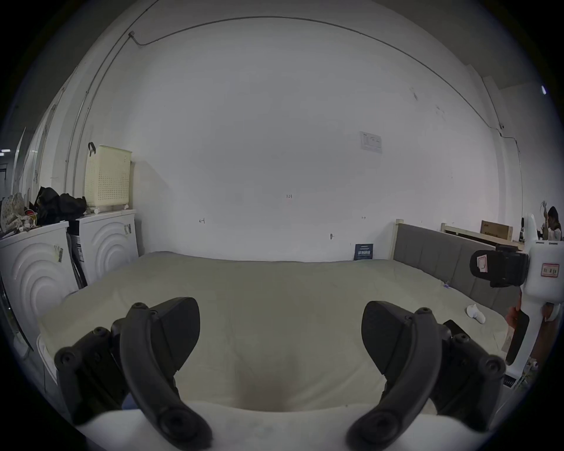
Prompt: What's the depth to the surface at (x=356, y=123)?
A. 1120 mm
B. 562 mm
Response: A

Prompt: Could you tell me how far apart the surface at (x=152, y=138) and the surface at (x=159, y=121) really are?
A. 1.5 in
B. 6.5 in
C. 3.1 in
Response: B

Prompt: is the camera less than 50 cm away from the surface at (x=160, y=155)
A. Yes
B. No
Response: B

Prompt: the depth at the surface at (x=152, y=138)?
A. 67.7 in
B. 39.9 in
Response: B

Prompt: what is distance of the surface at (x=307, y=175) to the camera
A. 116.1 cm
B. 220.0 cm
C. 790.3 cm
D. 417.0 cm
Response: A

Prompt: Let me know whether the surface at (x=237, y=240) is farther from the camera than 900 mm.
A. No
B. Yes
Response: B

